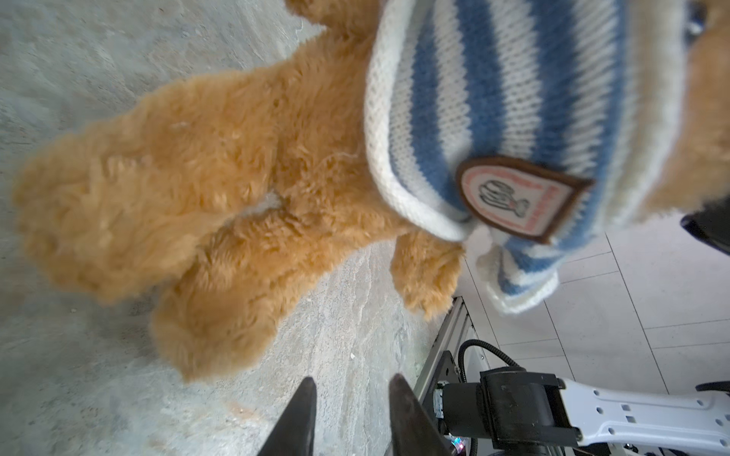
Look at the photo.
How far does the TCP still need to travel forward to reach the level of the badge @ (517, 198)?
1 cm.
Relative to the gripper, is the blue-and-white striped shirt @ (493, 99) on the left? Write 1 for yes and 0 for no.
0
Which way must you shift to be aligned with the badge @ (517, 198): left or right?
Right.
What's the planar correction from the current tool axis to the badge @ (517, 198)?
Right by 5 cm, up by 7 cm.
